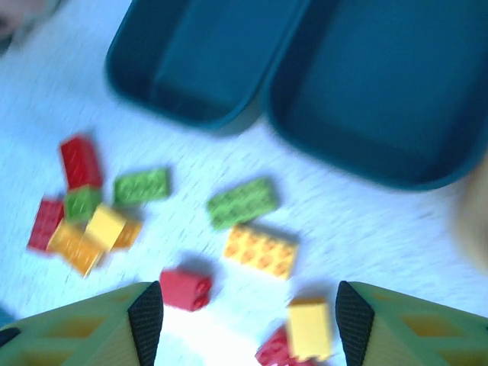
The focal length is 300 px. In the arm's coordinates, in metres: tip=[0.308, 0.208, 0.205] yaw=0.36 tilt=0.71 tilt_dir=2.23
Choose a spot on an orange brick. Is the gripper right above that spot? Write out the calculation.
Orange brick: at (259, 250)
Going straight down, the gripper lands at: (299, 266)
Gap right in the image ≈ -0.034 m
Gap up in the image ≈ 0.015 m
Image right, in the arm's axes = (cos(yaw), sin(yaw)) = (cos(0.36), sin(0.36)) = (0.936, 0.352)
Image up, in the arm's axes = (-sin(yaw), cos(yaw)) = (-0.352, 0.936)
Move = gap right × image right + gap up × image up = -0.034 × (0.936, 0.352) + 0.015 × (-0.352, 0.936) = (-0.037, 0.002) m
Target = tip + move = (0.308, 0.208) + (-0.037, 0.002) = (0.271, 0.210) m
Length of the move = √((-0.037)² + 0.002²) = 0.037 m
Lined up (within 0.02 m)? 0.037 ≥ 0.02, so no
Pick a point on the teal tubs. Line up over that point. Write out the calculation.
Teal tubs: at (396, 91)
Going straight down, the gripper lands at: (299, 266)
Gap right in the image ≈ 0.098 m
Gap up in the image ≈ 0.158 m
Image right, in the arm's axes = (cos(yaw), sin(yaw)) = (cos(0.36), sin(0.36)) = (0.936, 0.352)
Image up, in the arm's axes = (-sin(yaw), cos(yaw)) = (-0.352, 0.936)
Move = gap right × image right + gap up × image up = 0.098 × (0.936, 0.352) + 0.158 × (-0.352, 0.936) = (0.036, 0.182) m
Target = tip + move = (0.308, 0.208) + (0.036, 0.182) = (0.344, 0.390) m
Length of the move = √(0.036² + 0.182²) = 0.186 m
Already lined up (within 0.02 m)? 0.186 ≥ 0.02, so no
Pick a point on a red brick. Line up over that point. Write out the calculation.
Red brick: at (184, 288)
Going straight down, the gripper lands at: (299, 266)
Gap right in the image ≈ -0.101 m
Gap up in the image ≈ -0.019 m
Image right, in the arm's axes = (cos(yaw), sin(yaw)) = (cos(0.36), sin(0.36)) = (0.936, 0.352)
Image up, in the arm's axes = (-sin(yaw), cos(yaw)) = (-0.352, 0.936)
Move = gap right × image right + gap up × image up = -0.101 × (0.936, 0.352) + (-0.019) × (-0.352, 0.936) = (-0.088, -0.053) m
Target = tip + move = (0.308, 0.208) + (-0.088, -0.053) = (0.220, 0.155) m
Length of the move = √((-0.088)² + (-0.053)²) = 0.103 m
Already lined up (within 0.02 m)? 0.103 ≥ 0.02, so no
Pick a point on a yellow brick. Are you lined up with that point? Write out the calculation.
Yellow brick: at (310, 329)
Going straight down, the gripper lands at: (299, 266)
Gap right in the image ≈ 0.009 m
Gap up in the image ≈ -0.047 m
Image right, in the arm's axes = (cos(yaw), sin(yaw)) = (cos(0.36), sin(0.36)) = (0.936, 0.352)
Image up, in the arm's axes = (-sin(yaw), cos(yaw)) = (-0.352, 0.936)
Move = gap right × image right + gap up × image up = 0.009 × (0.936, 0.352) + (-0.047) × (-0.352, 0.936) = (0.025, -0.041) m
Target = tip + move = (0.308, 0.208) + (0.025, -0.041) = (0.333, 0.167) m
Length of the move = √(0.025² + (-0.041)²) = 0.048 m
Lined up (within 0.02 m)? 0.048 ≥ 0.02, so no
